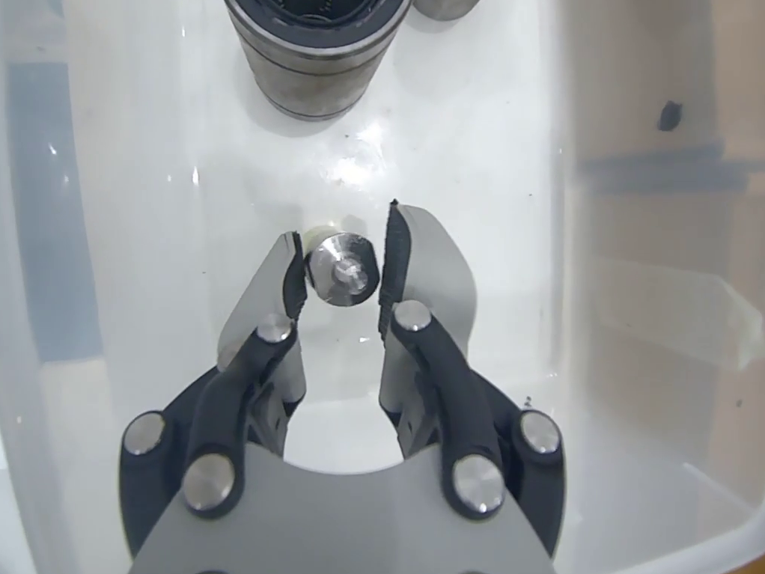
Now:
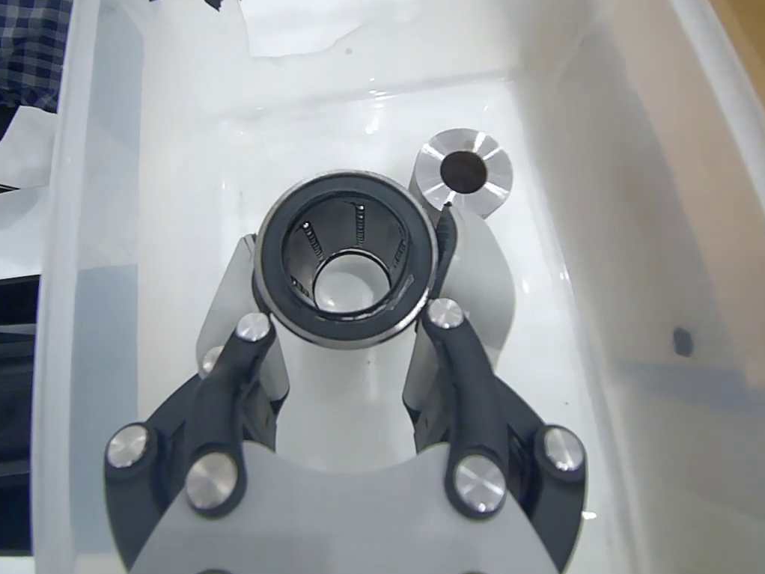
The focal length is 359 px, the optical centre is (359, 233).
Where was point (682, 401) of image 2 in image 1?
[649, 178]
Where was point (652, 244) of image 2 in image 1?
[664, 18]
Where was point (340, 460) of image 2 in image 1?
[313, 230]
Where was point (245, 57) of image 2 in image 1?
out of view
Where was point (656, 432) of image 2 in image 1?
[611, 215]
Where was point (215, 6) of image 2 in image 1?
out of view
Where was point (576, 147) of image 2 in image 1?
out of view
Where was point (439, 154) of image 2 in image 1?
out of view
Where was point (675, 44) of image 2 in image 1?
out of view
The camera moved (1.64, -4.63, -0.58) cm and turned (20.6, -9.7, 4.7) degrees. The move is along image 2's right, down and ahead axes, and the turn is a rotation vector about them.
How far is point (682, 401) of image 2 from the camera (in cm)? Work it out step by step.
Match in image 1: (649, 178)
Lens distortion: too large to triangulate
Depth: about 11.6 cm
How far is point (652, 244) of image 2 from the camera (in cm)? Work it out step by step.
Match in image 1: (664, 18)
Lens distortion: too large to triangulate
Depth: about 12.3 cm
